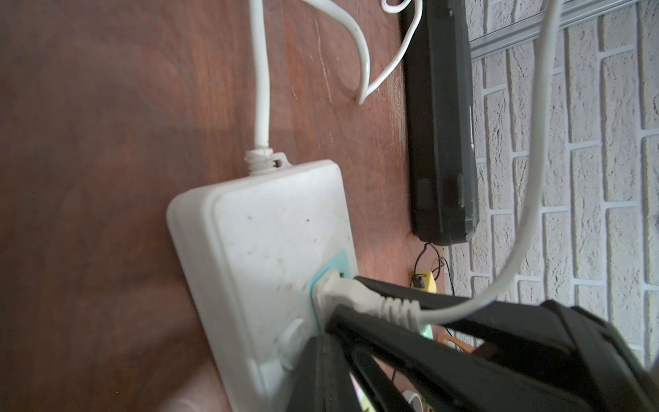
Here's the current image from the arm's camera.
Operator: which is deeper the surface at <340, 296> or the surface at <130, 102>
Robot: surface at <340, 296>
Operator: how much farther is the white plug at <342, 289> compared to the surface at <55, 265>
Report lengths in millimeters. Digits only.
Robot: 40
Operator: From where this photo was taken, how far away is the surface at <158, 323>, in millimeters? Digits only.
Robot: 76
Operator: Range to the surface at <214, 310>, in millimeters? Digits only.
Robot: 77
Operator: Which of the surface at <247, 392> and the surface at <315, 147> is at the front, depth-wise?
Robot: surface at <247, 392>
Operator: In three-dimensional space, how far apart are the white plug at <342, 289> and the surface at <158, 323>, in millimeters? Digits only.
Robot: 67
